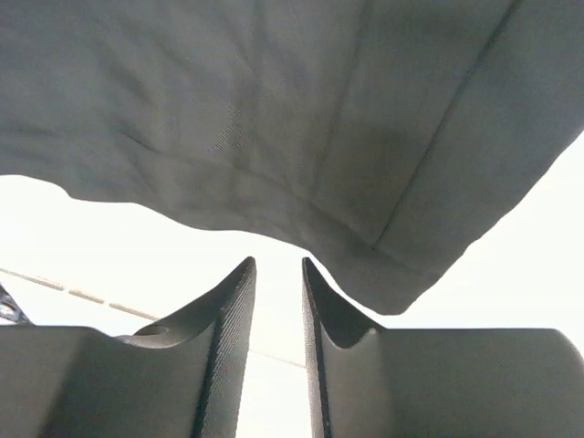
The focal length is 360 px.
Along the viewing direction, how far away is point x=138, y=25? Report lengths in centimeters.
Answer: 15.8 cm.
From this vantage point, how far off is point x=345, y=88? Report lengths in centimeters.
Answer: 15.4 cm.
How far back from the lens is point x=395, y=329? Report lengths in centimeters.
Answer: 3.4 cm.
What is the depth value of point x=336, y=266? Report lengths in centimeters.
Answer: 22.5 cm.
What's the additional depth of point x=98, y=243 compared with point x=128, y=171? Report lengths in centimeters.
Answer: 7.9 cm.
